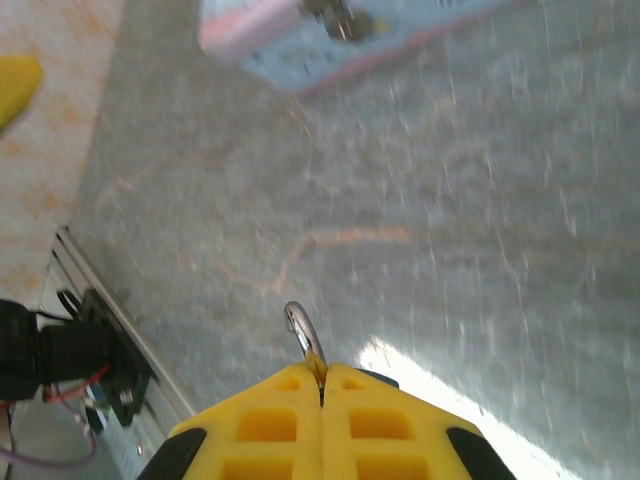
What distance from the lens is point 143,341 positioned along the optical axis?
396 mm

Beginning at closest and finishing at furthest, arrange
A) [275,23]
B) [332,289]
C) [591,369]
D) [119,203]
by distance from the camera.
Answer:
[591,369] < [275,23] < [332,289] < [119,203]

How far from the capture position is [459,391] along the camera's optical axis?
18.0 centimetres

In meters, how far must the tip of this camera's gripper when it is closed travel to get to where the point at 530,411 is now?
0.114

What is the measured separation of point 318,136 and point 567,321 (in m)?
0.178

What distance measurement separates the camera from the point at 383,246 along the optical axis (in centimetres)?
21.7

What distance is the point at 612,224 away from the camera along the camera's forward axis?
149mm

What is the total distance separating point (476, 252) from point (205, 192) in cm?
24.7

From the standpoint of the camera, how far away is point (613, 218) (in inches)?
5.85

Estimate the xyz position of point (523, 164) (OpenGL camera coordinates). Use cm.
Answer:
(8.9, 3.2, -17.3)

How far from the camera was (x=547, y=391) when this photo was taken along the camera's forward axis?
0.156 meters

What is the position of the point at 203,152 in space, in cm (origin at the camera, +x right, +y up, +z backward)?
(-11.1, 7.8, -36.0)

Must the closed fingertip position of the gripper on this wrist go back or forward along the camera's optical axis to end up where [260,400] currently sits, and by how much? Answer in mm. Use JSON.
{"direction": "back", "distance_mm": 20}

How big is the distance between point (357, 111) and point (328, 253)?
0.294ft

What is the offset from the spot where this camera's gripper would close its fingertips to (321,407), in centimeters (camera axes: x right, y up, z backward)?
(-0.1, 0.4, 2.3)

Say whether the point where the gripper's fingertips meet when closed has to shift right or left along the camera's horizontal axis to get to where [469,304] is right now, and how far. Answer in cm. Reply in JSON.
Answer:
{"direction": "right", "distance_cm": 6.7}

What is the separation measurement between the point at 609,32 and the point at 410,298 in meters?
0.142

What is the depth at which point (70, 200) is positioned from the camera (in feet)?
2.120

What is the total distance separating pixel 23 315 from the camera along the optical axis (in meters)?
0.369

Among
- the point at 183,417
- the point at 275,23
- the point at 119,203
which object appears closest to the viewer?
the point at 275,23

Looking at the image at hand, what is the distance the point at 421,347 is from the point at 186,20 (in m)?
0.412

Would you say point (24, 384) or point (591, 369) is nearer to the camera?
point (591, 369)

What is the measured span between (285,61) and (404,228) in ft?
0.400

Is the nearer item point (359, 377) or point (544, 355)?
point (359, 377)

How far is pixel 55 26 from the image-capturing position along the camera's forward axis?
0.563m

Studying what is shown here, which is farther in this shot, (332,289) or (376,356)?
(332,289)

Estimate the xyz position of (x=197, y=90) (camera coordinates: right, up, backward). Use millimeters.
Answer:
(-124, 144, -382)
